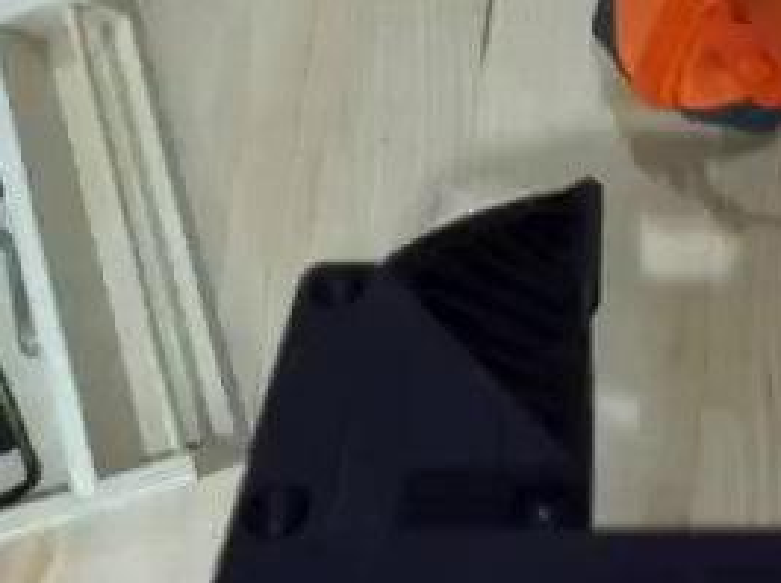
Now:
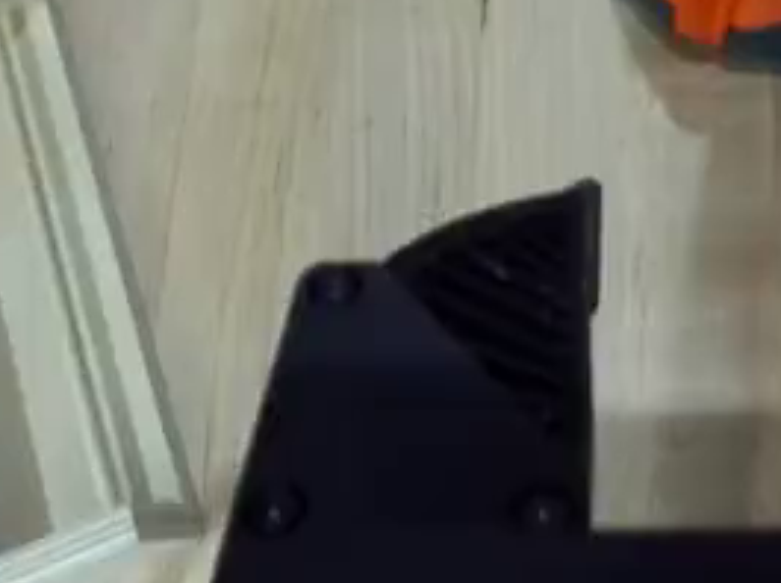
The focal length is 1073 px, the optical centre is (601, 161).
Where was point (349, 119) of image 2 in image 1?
[369, 135]
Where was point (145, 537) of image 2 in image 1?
[204, 474]
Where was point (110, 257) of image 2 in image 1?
[181, 241]
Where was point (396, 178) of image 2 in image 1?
[404, 189]
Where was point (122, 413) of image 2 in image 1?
[190, 366]
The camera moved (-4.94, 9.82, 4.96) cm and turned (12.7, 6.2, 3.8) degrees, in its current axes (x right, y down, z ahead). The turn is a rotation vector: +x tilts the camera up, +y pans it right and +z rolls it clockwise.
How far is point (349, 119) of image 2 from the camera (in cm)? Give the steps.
In image 1: (369, 135)
Lens distortion: small
Corrected for the turn = (369, 135) rotated by (-12.7, -6.2, -3.8) degrees = (244, 399)
Parallax in y = 399 - 119 = 280 px
Pixels from centre = 399 - 161 = 238 px
Depth = (focal length * move down - pixels from centre * move ahead) / parallax = (1073 * 9.82 - 238 * 4.96) / 280 = (10536.86 - 1180.48) / 280 = 9356.38 / 280 = 33.4 cm
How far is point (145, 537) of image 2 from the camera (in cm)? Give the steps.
In image 1: (204, 474)
Lens distortion: small
Corrected for the turn = (204, 474) rotated by (-12.7, -6.2, -3.8) degrees = (50, 815)
Parallax in y = 815 - 537 = 278 px
Pixels from centre = 815 - 161 = 654 px
Depth = (focal length * move down - pixels from centre * move ahead) / parallax = (1073 * 9.82 - 654 * 4.96) / 278 = (10536.86 - 3243.84) / 278 = 7293.02 / 278 = 26.2 cm
